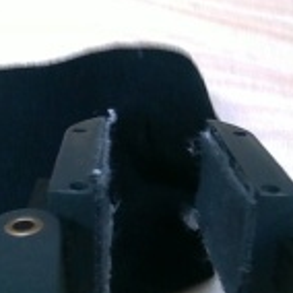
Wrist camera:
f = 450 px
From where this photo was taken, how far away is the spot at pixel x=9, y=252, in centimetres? roughly 6.5 centimetres
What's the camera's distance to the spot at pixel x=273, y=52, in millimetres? roughly 173 millimetres
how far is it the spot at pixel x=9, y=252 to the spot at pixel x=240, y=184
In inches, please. roughly 1.6 inches
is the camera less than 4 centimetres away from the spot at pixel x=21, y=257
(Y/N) N
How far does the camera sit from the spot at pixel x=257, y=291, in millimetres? roughly 80 millimetres
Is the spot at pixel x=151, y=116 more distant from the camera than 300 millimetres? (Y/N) N
